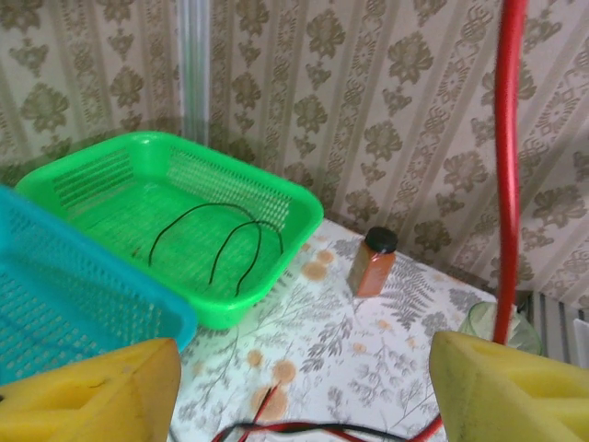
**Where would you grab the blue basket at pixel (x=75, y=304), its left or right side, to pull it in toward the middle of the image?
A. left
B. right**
B.

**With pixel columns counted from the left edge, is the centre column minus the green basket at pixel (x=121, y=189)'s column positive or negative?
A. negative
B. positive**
B.

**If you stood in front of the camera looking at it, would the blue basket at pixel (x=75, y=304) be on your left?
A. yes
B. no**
B.

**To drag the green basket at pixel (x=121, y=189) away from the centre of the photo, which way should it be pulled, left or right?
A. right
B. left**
B.

